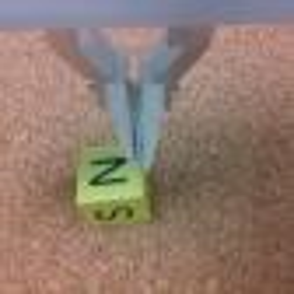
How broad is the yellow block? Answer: About 1.4 in
